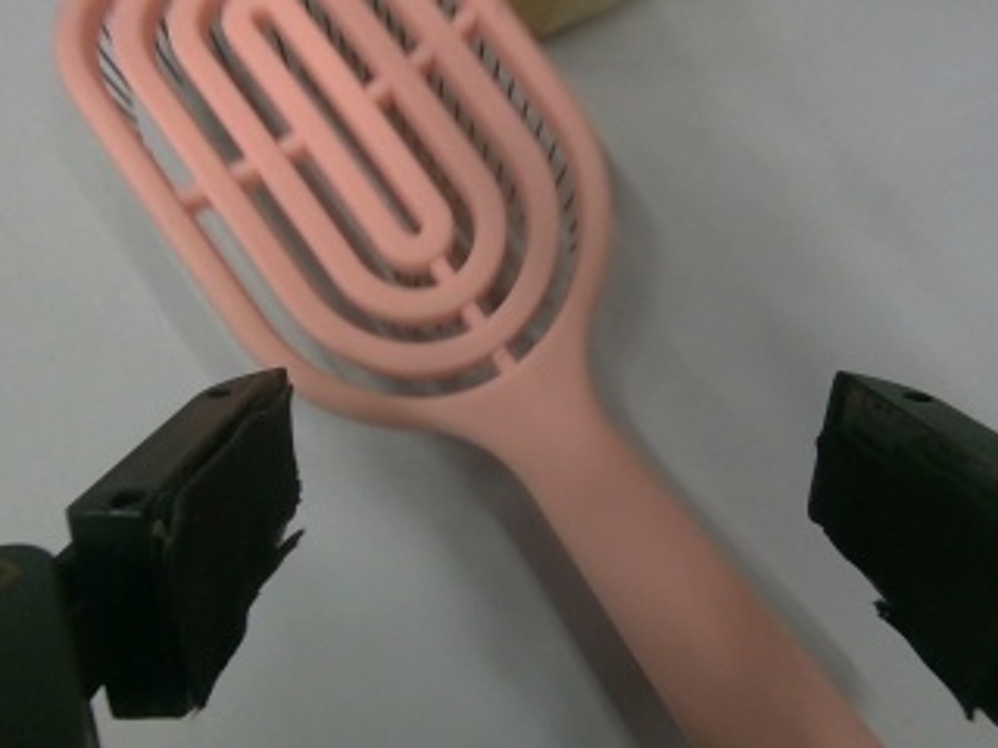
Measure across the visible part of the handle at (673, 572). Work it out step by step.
Actual size: about 2.3 cm
Edges: (611, 622), (711, 543)
Size in the image = sqrt((711 - 611)^2 + (622 - 543)^2) = 127 px
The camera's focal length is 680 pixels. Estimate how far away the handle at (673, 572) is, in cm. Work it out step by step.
Distance from the camera = focal length * actual size / size in the image = 680 * 2.3 / 127 = 12.3 cm
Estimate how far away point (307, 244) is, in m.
0.124
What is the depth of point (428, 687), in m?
0.142
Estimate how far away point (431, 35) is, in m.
0.120
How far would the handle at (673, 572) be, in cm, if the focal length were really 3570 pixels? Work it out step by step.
Distance from the camera = focal length * actual size / size in the image = 3570 * 2.3 / 127 = 64.7 cm
